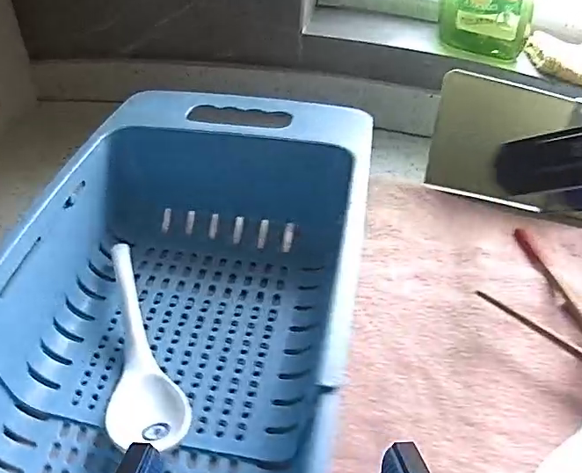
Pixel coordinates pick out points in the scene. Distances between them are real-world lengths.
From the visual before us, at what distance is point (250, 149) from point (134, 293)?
0.118 m

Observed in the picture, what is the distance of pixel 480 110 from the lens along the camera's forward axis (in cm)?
40.6

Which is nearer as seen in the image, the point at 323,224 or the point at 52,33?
the point at 323,224

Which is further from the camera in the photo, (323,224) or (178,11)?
(178,11)

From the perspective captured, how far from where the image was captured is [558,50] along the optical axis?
0.488 m

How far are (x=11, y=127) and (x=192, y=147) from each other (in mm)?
283

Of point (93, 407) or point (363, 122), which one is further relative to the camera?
point (363, 122)

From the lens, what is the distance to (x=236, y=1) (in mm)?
479

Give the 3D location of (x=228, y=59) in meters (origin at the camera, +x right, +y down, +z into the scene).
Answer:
(-0.061, -0.179, 0.520)

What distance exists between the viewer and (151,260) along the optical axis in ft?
1.164

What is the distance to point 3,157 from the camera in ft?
1.524

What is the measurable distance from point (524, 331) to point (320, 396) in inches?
6.22

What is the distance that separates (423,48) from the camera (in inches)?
19.24

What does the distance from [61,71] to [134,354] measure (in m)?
0.393

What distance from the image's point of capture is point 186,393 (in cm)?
27.6

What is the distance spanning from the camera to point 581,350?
0.868 ft

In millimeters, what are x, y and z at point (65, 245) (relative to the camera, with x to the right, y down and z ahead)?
(-134, 3, 304)

